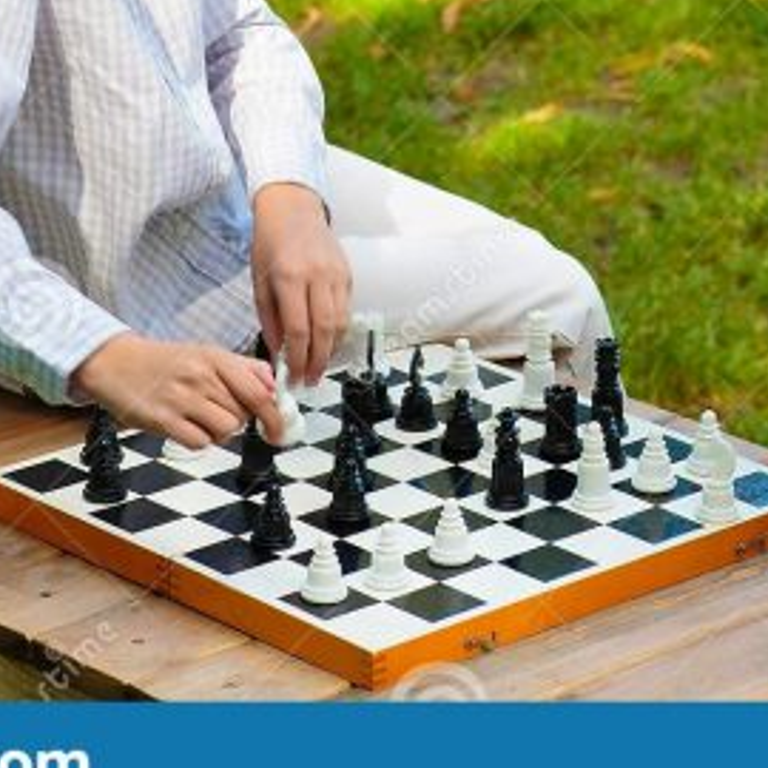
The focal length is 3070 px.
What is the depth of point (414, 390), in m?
3.89
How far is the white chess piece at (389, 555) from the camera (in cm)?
340.8
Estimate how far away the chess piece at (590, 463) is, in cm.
366.2
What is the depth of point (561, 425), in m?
3.77
